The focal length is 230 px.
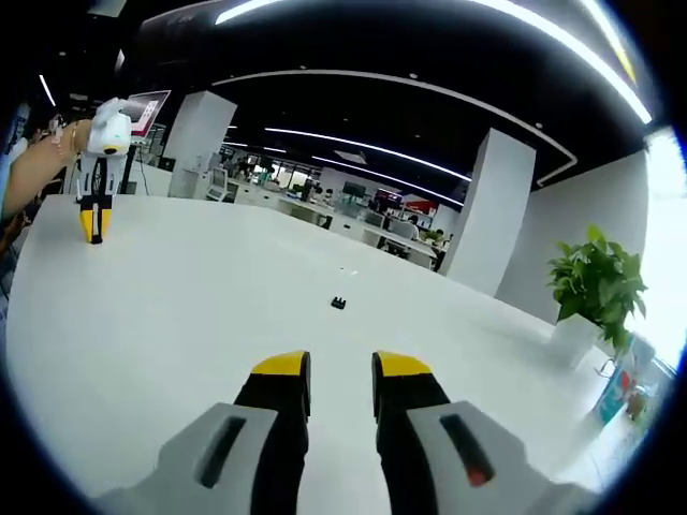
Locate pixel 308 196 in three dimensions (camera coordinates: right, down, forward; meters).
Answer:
(-0.550, -0.939, 3.485)

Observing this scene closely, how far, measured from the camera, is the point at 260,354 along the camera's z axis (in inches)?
7.04

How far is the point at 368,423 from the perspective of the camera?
0.139m

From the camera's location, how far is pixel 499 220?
212.4 centimetres

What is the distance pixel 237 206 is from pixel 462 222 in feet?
8.269

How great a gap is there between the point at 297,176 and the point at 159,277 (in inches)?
179.51

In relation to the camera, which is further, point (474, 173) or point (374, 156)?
point (374, 156)

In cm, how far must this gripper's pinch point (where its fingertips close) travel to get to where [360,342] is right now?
13.6

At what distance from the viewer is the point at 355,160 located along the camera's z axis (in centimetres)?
423.4

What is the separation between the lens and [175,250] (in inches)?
11.74

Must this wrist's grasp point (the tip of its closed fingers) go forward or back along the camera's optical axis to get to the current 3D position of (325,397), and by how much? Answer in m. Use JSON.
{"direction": "forward", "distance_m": 0.029}

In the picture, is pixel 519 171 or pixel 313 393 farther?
pixel 519 171

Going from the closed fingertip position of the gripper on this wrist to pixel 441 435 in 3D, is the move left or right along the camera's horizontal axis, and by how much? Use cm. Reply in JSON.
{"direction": "right", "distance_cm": 1.7}

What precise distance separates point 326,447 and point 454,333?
33.9 cm

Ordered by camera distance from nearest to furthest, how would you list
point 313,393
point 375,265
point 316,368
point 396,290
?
point 313,393, point 316,368, point 396,290, point 375,265

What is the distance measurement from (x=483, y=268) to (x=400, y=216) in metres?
2.330

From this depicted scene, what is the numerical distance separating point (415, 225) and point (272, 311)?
4.270 metres

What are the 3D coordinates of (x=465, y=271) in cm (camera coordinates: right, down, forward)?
(140.9, 18.5, 234.4)

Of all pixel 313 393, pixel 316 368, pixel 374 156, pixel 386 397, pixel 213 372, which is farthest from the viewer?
pixel 374 156

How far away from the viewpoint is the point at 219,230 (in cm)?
49.5

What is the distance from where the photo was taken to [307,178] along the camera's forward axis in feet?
14.334

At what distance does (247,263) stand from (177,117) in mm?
5358

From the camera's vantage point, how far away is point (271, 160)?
434.5 cm

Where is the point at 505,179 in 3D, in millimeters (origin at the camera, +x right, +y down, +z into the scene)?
(1883, -889, 2033)

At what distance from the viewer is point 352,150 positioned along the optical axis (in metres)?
4.189

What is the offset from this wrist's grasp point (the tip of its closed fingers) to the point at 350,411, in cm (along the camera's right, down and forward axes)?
(-0.6, 6.8, 2.1)

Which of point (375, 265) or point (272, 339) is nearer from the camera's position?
point (272, 339)
